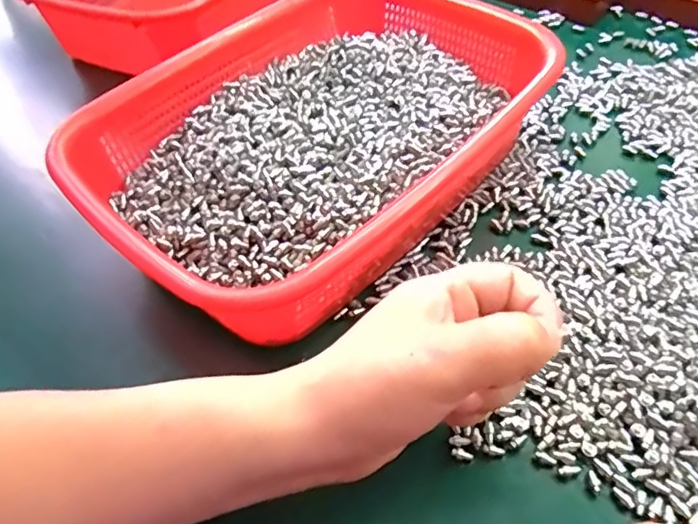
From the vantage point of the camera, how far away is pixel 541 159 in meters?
0.381

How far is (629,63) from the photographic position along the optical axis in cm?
44.3

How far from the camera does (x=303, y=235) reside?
0.311m

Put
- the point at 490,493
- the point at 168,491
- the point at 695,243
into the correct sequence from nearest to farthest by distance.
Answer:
1. the point at 168,491
2. the point at 490,493
3. the point at 695,243

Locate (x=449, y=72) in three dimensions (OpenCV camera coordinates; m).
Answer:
(0.071, -0.134, 0.390)

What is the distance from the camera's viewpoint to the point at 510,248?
333 millimetres

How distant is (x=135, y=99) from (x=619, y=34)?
0.395m

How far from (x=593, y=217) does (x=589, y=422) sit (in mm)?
138

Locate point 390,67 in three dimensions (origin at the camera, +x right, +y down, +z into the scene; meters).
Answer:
(0.029, -0.137, 0.390)

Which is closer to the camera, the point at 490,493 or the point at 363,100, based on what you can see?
the point at 490,493

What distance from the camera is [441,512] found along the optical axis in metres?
0.245

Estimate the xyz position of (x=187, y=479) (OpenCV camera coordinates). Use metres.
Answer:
(-0.061, 0.082, 0.210)

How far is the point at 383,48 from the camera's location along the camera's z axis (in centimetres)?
41.1

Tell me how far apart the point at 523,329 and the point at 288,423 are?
8.8 centimetres

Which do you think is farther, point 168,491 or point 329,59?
point 329,59

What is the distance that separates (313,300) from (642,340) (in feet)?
0.542

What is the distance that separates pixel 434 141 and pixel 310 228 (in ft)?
0.324

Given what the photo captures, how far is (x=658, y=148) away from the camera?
38.0cm

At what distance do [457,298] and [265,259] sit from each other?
0.124m

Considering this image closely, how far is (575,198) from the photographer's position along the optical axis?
0.356m

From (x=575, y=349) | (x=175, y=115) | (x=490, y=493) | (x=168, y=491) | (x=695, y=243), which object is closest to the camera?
(x=168, y=491)

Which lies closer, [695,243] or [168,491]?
[168,491]

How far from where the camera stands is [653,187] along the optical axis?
1.173 feet
